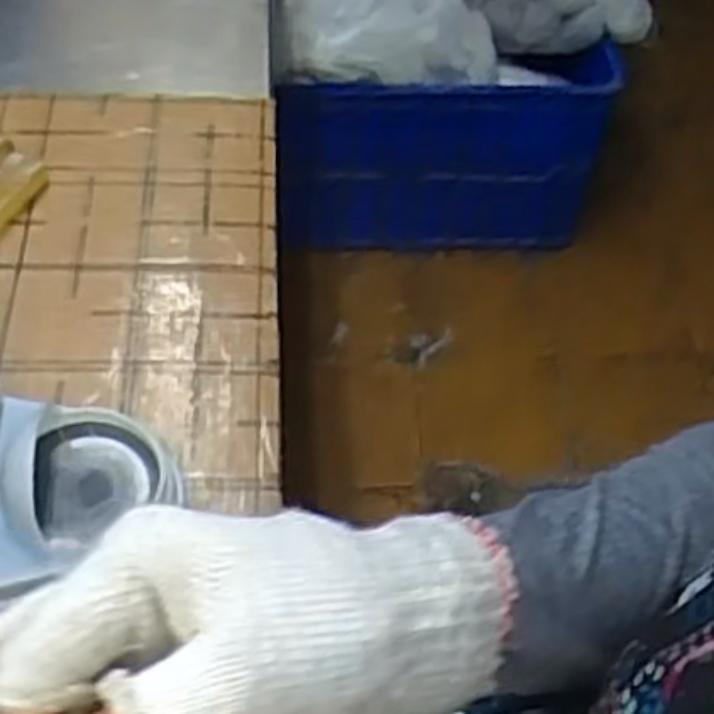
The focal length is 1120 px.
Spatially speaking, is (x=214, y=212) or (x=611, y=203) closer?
(x=214, y=212)

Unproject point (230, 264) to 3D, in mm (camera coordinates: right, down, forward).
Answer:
(-67, -49, 597)

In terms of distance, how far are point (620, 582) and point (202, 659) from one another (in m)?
0.151

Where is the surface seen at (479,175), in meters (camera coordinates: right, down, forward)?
(0.175, -0.260, 1.580)

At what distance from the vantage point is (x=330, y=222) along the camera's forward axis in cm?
161.0

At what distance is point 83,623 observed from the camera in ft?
0.914

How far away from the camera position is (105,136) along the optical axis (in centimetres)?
65.2

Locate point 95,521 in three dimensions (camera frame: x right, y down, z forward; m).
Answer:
(-0.109, 0.069, 0.473)

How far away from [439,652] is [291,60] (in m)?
1.195

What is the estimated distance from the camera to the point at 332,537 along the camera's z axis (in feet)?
1.012

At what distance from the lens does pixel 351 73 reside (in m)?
1.432

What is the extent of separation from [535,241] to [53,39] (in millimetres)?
1079

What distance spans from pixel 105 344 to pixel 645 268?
4.266 feet

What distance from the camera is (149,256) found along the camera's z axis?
59.4 centimetres

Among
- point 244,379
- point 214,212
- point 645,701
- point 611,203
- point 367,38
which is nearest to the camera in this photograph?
point 645,701

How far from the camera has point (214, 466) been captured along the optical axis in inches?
20.50

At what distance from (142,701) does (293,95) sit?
4.054 ft

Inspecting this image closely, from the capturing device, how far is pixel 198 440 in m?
0.527

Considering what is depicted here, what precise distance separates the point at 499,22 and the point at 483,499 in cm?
65.9

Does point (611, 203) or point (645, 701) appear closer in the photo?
point (645, 701)

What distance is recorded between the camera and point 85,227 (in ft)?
1.983

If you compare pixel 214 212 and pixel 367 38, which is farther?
pixel 367 38

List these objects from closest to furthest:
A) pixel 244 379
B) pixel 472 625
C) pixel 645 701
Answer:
1. pixel 645 701
2. pixel 472 625
3. pixel 244 379
